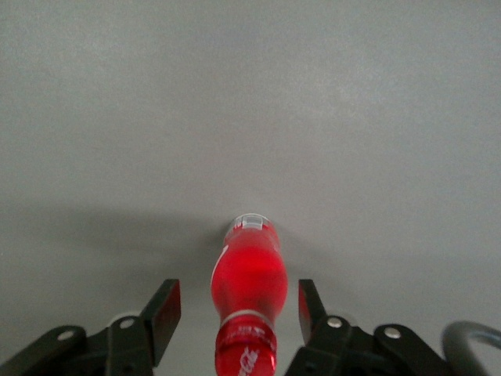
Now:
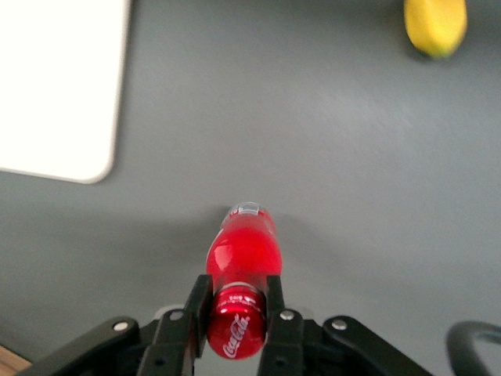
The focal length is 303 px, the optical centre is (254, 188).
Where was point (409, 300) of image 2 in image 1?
[356, 245]
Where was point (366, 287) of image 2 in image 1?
[301, 229]
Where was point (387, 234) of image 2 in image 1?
[327, 159]
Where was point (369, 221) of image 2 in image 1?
[303, 142]
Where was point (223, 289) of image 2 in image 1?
moved
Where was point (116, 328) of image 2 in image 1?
on the gripper
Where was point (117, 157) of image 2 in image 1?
out of view
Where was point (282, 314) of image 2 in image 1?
on the gripper
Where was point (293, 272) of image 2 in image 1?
[207, 209]
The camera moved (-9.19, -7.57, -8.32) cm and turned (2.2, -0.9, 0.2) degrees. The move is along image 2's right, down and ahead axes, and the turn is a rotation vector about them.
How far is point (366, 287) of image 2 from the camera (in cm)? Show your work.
Match in image 1: (301, 229)
Lens distortion: small
With the camera's turn undone = (301, 229) rotated by (-2.2, 0.9, -0.2) degrees = (306, 241)
Parallax in x = 306 - 366 = -60 px
Pixels from centre = 306 - 254 = 52 px
Depth = (focal length × move right - pixels from centre × move ahead) / parallax = (303 × (-9.19) - 52 × (-8.32)) / (-60) = (-2784.57 - (-432.64)) / (-60) = -2351.93 / (-60) = 39.2 cm
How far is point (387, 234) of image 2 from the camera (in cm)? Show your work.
Match in image 1: (327, 159)
Lens distortion: small
With the camera's turn undone = (327, 159) rotated by (-2.2, 0.9, -0.2) degrees = (332, 170)
Parallax in y = 170 - 234 = -64 px
Pixels from centre = 170 - 188 = -18 px
Depth = (focal length × move down - pixels from centre × move ahead) / parallax = (303 × (-7.57) - (-18) × (-8.32)) / (-64) = (-2293.71 - 149.76) / (-64) = -2443.47 / (-64) = 38.2 cm
